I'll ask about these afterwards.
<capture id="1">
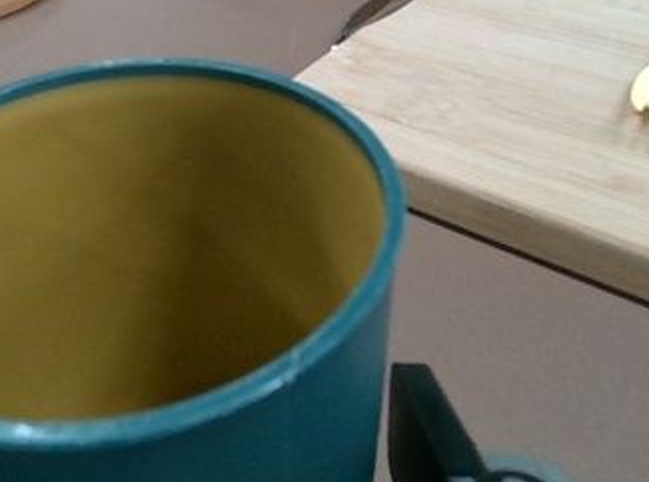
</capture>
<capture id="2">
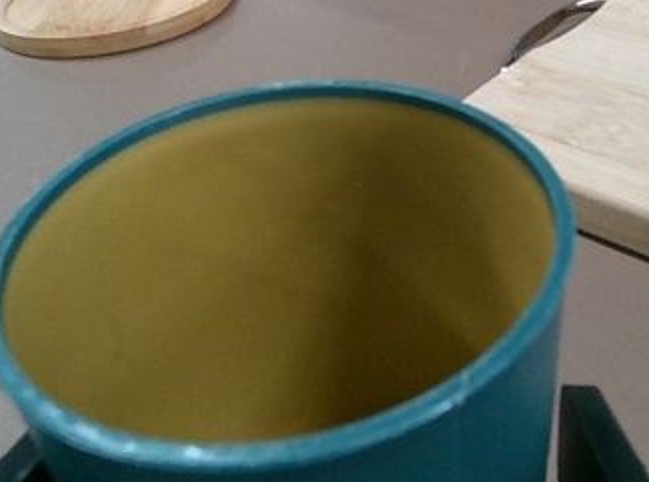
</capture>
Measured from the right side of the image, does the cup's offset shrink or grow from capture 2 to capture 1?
grow
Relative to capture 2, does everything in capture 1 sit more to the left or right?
left
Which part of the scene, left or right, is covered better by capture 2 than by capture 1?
left
